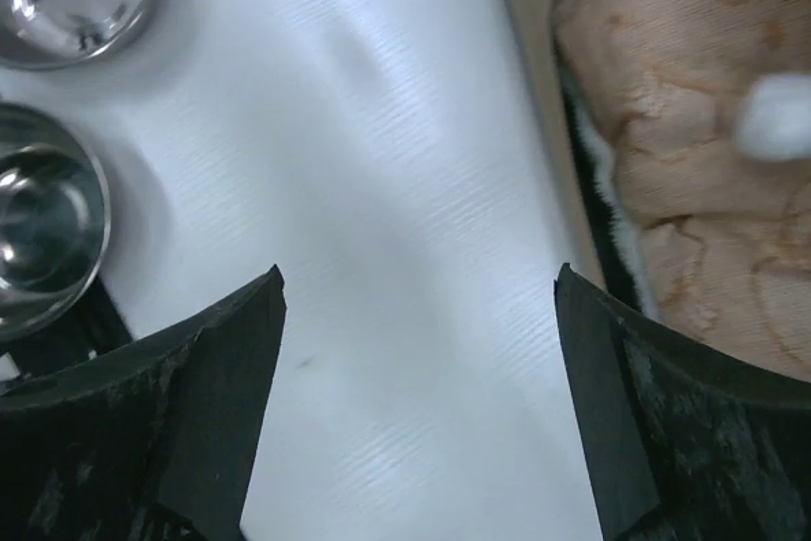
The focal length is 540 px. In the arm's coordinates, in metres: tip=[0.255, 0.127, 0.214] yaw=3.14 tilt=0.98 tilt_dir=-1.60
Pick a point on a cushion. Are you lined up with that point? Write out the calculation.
Cushion: at (713, 159)
Where the gripper would land if lowered straight down: (420, 280)
Offset right in the image ~ 0.148 m
Offset up in the image ~ 0.058 m
Image right, in the arm's axes = (cos(yaw), sin(yaw)) = (cos(3.14), sin(3.14)) = (-1.000, 0.002)
Image up, in the arm's axes = (-sin(yaw), cos(yaw)) = (-0.002, -1.000)
Move = offset right * image right + offset up * image up = 0.148 * (-1.000, 0.002) + 0.058 * (-0.002, -1.000) = (-0.148, -0.058) m
Target = tip + move = (0.255, 0.127) + (-0.148, -0.058) = (0.107, 0.069) m
Distance to move = sqrt((-0.148)**2 + (-0.058)**2) = 0.159 m
Lined up (within 0.02 m)? 0.159 >= 0.02, so no
